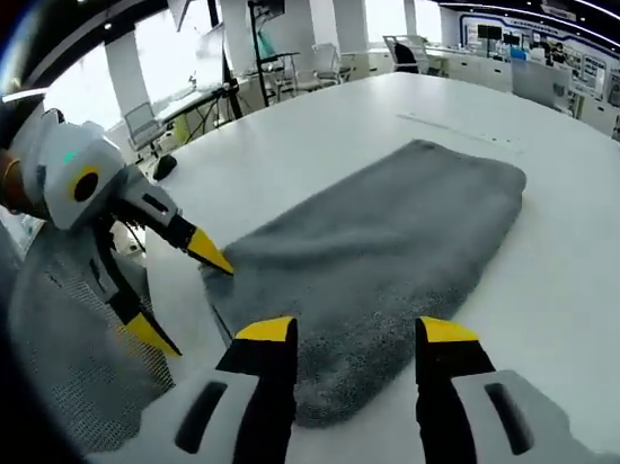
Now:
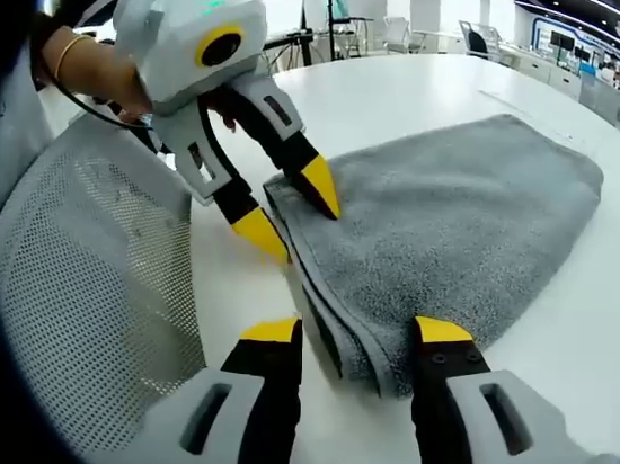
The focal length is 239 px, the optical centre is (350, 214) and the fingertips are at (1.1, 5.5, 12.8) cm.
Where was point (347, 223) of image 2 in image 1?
[253, 298]
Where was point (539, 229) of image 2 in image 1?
[445, 263]
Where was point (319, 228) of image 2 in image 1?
[231, 305]
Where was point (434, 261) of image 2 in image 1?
[331, 320]
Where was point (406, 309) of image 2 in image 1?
[308, 362]
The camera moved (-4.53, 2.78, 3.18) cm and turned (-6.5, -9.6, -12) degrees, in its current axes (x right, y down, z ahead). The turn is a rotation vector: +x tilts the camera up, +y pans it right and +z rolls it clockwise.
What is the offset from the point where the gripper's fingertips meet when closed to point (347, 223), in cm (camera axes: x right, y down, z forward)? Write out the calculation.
In image 1: (253, 298)
Lens distortion: too large to triangulate
Depth by eye ≈ 16.5 cm
Right of the camera = (x - centre x) × depth / focal length = (347 - 350) × 16.5 / 239 = -0.2 cm
Down from the camera = (y - centre y) × depth / focal length = (223 - 214) × 16.5 / 239 = 0.6 cm
Offset = (right, down, depth) - fingertips = (-0.2, 0.6, 16.5) - (1.1, 5.5, 12.8) = (-1.3, -4.9, 3.7) cm
Between the fingers? no
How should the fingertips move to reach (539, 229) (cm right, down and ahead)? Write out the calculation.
In image 1: (445, 263)
Lens distortion: too large to triangulate
Depth by eye ≈ 14.4 cm
Right of the camera ≈ 14.9 cm
Down from the camera ≈ 1.2 cm
Offset = (right, down, depth) - fingertips = (14.9, 1.2, 14.4) - (1.1, 5.5, 12.8) = (13.8, -4.3, 1.6) cm
Between the fingers? no
